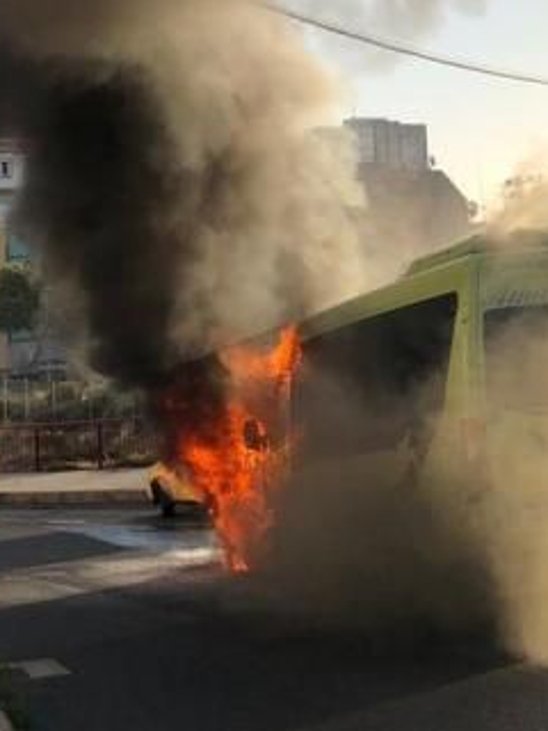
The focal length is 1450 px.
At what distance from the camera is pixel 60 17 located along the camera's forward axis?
12096mm

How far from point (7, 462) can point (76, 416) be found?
3.12 metres

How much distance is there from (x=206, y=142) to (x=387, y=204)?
15.5 feet

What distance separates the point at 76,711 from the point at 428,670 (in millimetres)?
1761

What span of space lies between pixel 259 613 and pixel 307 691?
2654mm

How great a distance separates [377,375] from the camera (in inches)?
397

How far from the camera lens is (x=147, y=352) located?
42.6 ft

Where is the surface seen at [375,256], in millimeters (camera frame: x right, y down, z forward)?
(1114, -1188, 15874)

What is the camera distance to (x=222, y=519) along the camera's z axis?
41.4ft

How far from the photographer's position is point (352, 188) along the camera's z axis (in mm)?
15266

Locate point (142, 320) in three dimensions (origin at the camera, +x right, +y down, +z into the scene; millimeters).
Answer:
(-1161, -400, 12928)

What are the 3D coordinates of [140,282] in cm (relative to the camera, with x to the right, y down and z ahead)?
(-118, -74, 1284)

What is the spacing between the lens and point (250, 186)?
44.0ft

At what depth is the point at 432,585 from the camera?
357 inches

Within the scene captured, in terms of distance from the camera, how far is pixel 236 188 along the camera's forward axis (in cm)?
1334

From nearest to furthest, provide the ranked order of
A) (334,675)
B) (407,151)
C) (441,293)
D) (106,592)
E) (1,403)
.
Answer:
(334,675) < (441,293) < (106,592) < (407,151) < (1,403)

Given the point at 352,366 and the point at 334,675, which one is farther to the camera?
the point at 352,366

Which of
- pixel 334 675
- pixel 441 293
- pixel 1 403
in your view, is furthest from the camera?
pixel 1 403

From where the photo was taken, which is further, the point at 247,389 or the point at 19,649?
the point at 247,389

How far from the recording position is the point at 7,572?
13910 mm

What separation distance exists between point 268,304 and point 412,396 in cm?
407

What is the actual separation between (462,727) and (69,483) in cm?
1875
